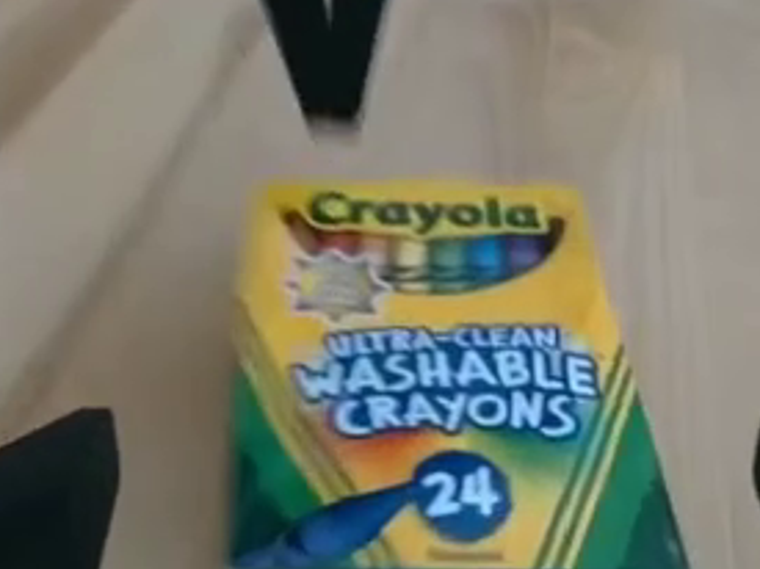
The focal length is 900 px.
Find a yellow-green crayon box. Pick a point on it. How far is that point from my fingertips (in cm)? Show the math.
Where the fingertips would meet: pixel (436, 441), depth ~ 10.9 cm
Yellow-green crayon box: pixel (451, 531), depth ~ 13.5 cm
Ahead = object depth - fingertip depth = 13.5 - 10.9 = 2.6 cm
Right of the fingertips ~ 0.5 cm
Down from the fingertips ~ 1.8 cm
Total distance = sqrt(ahead**2 + right**2 + down**2) = sqrt(2.6**2 + 0.5**2 + 1.8**2) = 3.2 cm
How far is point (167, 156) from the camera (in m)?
0.241
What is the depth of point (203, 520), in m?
0.164
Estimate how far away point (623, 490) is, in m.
0.142
